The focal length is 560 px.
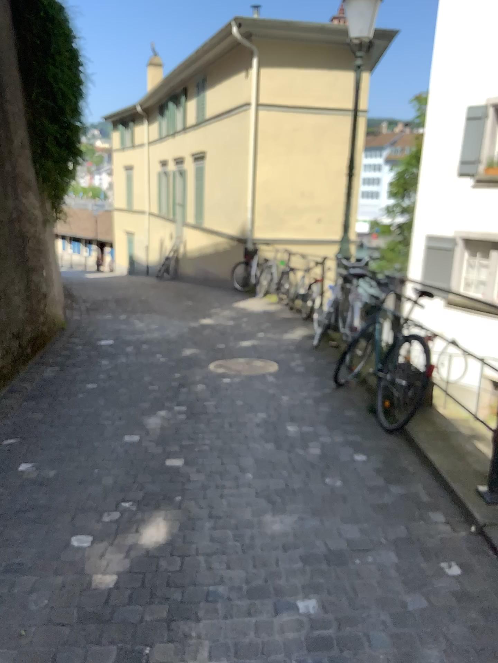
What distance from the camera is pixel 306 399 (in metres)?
4.64

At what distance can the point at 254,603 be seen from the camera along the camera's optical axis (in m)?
2.10

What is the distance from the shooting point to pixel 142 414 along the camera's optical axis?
422 cm

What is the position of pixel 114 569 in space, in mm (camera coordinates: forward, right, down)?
(2303, -558, 988)

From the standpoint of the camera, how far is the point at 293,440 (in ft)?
12.2

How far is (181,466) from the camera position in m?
3.31

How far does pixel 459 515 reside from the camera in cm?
272

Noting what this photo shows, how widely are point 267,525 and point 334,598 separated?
58 centimetres

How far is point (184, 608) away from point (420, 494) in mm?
1429

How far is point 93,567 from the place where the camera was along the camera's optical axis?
2322 millimetres

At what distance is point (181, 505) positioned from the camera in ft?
9.32

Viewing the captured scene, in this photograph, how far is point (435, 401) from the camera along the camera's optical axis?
4262 mm

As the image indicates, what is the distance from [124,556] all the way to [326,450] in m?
1.55

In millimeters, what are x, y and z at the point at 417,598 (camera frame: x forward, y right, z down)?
(2115, 632, 1015)

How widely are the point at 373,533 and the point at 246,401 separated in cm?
211

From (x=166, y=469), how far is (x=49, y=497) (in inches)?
25.9

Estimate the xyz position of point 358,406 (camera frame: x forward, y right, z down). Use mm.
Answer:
(4441, 854, 611)
